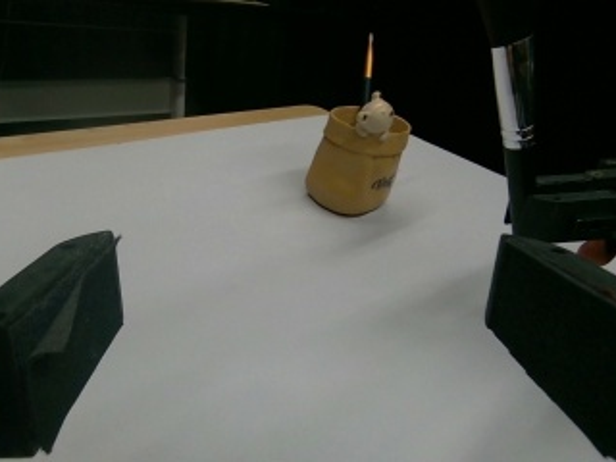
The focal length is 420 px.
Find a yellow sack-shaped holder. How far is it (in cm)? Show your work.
Position in the image: (355, 162)
Opposite edges: (319, 147), (395, 175)
Span in pixels = sqrt((395 - 319)^2 + (175 - 147)^2) = 81 px
Real span ≈ 7.1 cm
Depth = focal length * real span / span in pixels = 420 * 7.1 / 81 = 36.8 cm
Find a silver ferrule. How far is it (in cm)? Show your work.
Position in the image: (511, 54)
Opposite edges: (512, 45), (513, 149)
Span in pixels = sqrt((513 - 512)^2 + (149 - 45)^2) = 104 px
Real span ≈ 4.4 cm
Depth = focal length * real span / span in pixels = 420 * 4.4 / 104 = 17.8 cm
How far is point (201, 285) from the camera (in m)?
0.274
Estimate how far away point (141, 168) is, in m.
0.400
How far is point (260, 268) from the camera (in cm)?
29.7
